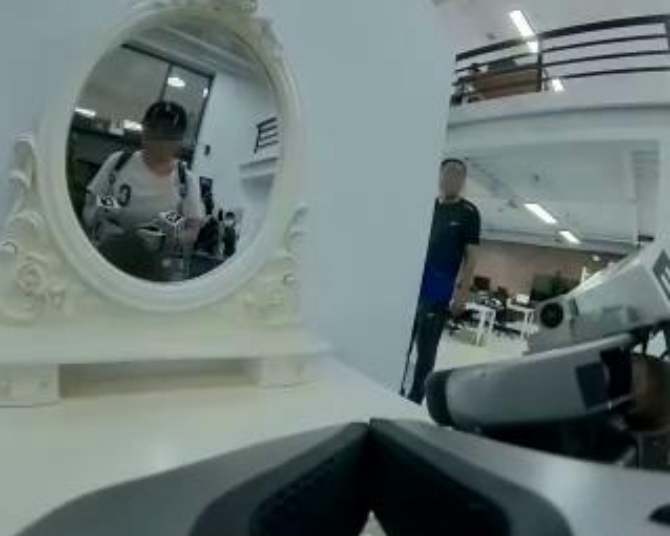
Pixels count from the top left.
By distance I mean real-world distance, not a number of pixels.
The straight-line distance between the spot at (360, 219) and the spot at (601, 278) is seven hundred seventy-one millimetres.
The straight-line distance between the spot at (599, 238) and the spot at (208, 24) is five thousand seven hundred ninety-two millimetres.
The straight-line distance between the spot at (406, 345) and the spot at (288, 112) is eight hundred eighty-three millimetres.
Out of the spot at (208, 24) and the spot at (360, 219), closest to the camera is the spot at (208, 24).
